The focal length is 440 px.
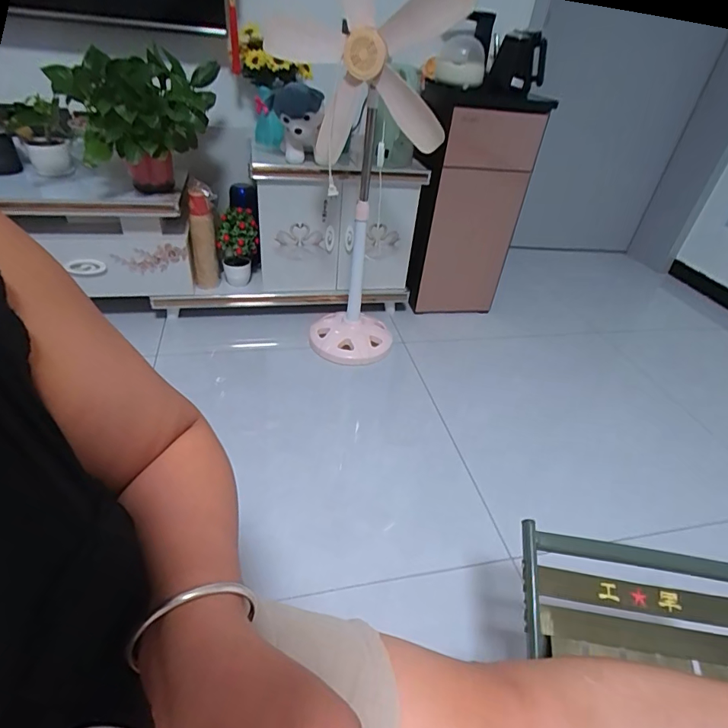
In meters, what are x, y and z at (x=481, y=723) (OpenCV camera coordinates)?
(0.106, 0.323, 0.397)

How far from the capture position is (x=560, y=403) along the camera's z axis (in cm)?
133.4

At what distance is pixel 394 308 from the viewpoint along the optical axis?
1.65m

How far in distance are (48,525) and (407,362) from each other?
133.6 cm

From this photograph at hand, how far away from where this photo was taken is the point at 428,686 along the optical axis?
1.355 ft

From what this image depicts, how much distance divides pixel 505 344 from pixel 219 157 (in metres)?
1.14

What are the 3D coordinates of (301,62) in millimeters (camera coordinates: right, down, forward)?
(-159, -773, 1135)

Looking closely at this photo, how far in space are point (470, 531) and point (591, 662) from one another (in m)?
0.54

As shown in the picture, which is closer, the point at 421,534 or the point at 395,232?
the point at 421,534

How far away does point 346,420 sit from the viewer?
1568 mm

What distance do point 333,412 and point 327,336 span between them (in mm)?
292

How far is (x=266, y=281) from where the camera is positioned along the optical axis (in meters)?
1.48

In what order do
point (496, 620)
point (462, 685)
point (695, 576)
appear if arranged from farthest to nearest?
point (496, 620) > point (695, 576) > point (462, 685)

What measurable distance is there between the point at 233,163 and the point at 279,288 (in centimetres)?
41.7

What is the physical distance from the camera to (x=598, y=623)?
589 millimetres

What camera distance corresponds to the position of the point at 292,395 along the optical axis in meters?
1.57

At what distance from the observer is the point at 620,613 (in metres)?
0.60

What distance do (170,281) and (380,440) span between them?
2.789 ft

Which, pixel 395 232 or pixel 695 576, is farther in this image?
pixel 395 232

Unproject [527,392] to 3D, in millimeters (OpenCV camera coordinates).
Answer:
(510, 89, 1380)

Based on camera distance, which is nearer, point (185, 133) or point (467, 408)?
point (185, 133)

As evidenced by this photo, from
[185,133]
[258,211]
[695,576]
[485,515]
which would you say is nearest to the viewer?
[695,576]

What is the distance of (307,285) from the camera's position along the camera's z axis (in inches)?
58.39
